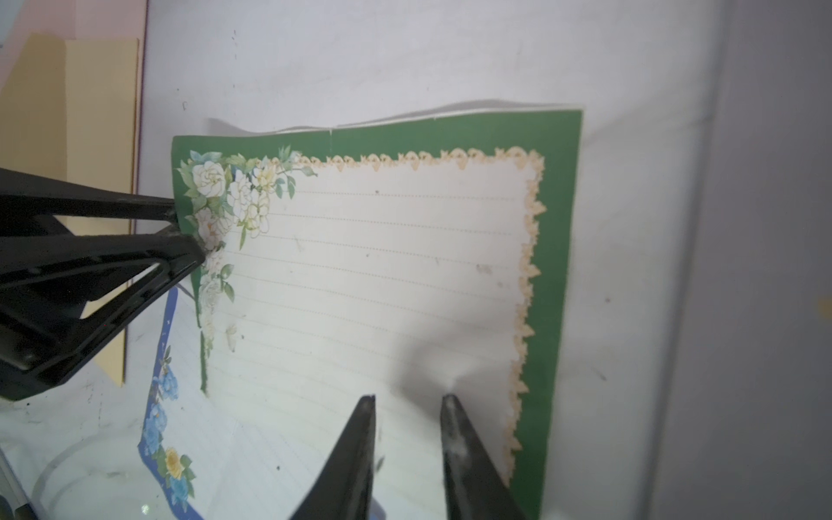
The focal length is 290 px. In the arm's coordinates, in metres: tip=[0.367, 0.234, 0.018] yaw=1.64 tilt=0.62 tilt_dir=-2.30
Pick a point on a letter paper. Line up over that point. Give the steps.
Letter paper: at (381, 251)
Going straight down, the gripper lands at: (418, 403)
Offset right in the picture ≈ -0.015 m
Offset up in the picture ≈ 0.050 m
Picture right, in the arm's axes = (cos(yaw), sin(yaw)) = (cos(1.64), sin(1.64)) = (-0.069, 0.998)
Picture up, in the arm's axes = (-sin(yaw), cos(yaw)) = (-0.998, -0.069)
Move = offset right · picture right + offset up · picture up = -0.015 · (-0.069, 0.998) + 0.050 · (-0.998, -0.069) = (-0.049, -0.018) m
Goal = tip + move = (0.367, 0.234) + (-0.049, -0.018) = (0.318, 0.216) m
Length of the move = √((-0.049)² + (-0.018)²) = 0.052 m
Lined up before moving (within 0.02 m)? 0.052 ≥ 0.02, so no
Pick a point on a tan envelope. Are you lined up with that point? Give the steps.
Tan envelope: at (99, 135)
Going straight down, the gripper lands at: (418, 403)
Offset right in the picture ≈ -0.241 m
Offset up in the picture ≈ 0.118 m
Picture right, in the arm's axes = (cos(yaw), sin(yaw)) = (cos(1.64), sin(1.64)) = (-0.069, 0.998)
Picture up, in the arm's axes = (-sin(yaw), cos(yaw)) = (-0.998, -0.069)
Move = offset right · picture right + offset up · picture up = -0.241 · (-0.069, 0.998) + 0.118 · (-0.998, -0.069) = (-0.101, -0.249) m
Goal = tip + move = (0.367, 0.234) + (-0.101, -0.249) = (0.266, -0.015) m
Length of the move = √((-0.101)² + (-0.249)²) = 0.269 m
Lined up (within 0.02 m)? 0.269 ≥ 0.02, so no
